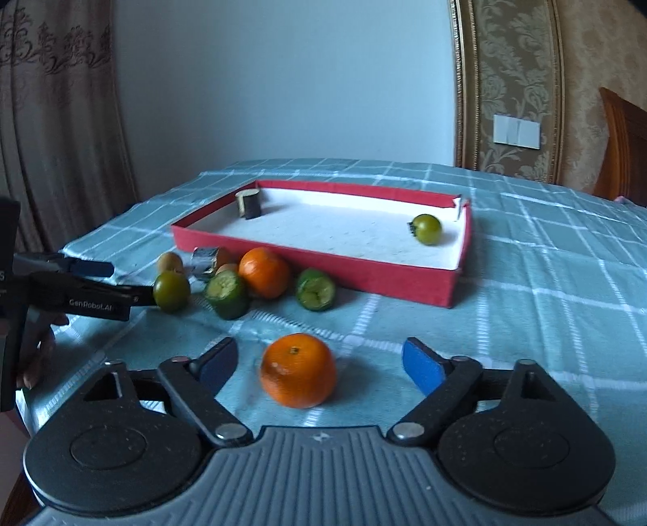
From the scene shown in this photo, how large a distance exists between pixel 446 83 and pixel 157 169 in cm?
108.9

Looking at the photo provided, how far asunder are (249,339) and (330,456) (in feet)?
0.554

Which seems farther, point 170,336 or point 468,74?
point 468,74

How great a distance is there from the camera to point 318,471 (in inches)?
1.78

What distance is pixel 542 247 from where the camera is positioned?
0.292m

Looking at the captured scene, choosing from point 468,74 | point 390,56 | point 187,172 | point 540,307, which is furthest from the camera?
point 187,172

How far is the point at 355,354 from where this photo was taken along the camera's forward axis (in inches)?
7.49

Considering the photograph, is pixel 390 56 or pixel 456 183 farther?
pixel 390 56

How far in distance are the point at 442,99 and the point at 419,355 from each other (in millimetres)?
931

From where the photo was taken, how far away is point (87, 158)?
2.668 ft

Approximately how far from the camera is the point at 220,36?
75.3 centimetres

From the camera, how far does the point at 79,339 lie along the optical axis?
0.208 m

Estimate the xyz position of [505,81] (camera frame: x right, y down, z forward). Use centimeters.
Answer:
(54.2, -55.3, 63.9)

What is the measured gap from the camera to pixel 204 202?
50.4 centimetres

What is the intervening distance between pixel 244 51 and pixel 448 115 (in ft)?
2.265

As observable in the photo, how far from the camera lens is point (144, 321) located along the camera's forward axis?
0.230 m

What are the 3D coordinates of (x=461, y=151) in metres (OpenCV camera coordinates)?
(0.412, -0.345, 0.770)

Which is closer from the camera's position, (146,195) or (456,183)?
(456,183)

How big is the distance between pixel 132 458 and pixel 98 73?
133.4 centimetres

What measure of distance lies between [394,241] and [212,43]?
973 millimetres

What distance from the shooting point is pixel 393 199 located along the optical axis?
15.08 inches

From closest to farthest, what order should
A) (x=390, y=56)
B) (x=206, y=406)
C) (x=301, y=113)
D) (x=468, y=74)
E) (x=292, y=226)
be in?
(x=206, y=406) → (x=292, y=226) → (x=468, y=74) → (x=390, y=56) → (x=301, y=113)

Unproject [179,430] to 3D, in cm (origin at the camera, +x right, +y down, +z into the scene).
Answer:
(-3.0, 3.4, 5.3)
